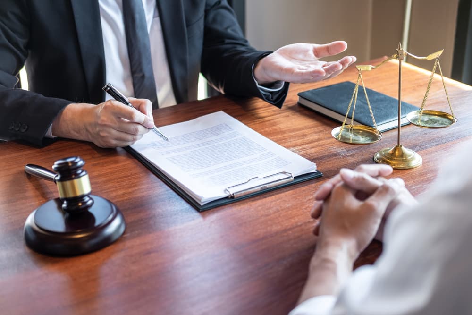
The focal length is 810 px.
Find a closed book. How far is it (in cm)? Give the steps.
Position in the image: (341, 103)
Opposite edges: (298, 94), (419, 108)
Apparent span = √((419 − 298)² + (108 − 94)²) = 122 px
Actual span ≈ 24.1 cm
Distance from the camera = focal length × actual span ÷ apparent span = 810 × 24.1 ÷ 122 = 160.0 cm
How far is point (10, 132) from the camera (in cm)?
152.0
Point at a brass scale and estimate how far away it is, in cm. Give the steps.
Position in the image: (413, 117)
Opposite edges: (365, 144), (442, 49)
Apparent span = √((442 − 365)² + (144 − 49)²) = 122 px
Actual span ≈ 21.5 cm
Distance from the camera = focal length × actual span ÷ apparent span = 810 × 21.5 ÷ 122 = 142.7 cm
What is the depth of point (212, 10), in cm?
196.2
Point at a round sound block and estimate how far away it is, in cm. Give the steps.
Position in the image: (73, 228)
Opposite edges: (25, 234), (124, 222)
Apparent span = √((124 − 25)² + (234 − 222)²) = 100 px
Actual span ≈ 14.6 cm
Distance from the camera = focal length × actual span ÷ apparent span = 810 × 14.6 ÷ 100 = 118.3 cm
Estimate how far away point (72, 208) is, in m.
1.201
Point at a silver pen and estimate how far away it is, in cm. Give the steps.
Position in the image: (127, 103)
Opposite edges: (105, 84), (168, 140)
Apparent span = √((168 − 105)² + (140 − 84)²) = 84 px
Actual span ≈ 15.5 cm
Distance from the camera = focal length × actual span ÷ apparent span = 810 × 15.5 ÷ 84 = 149.5 cm
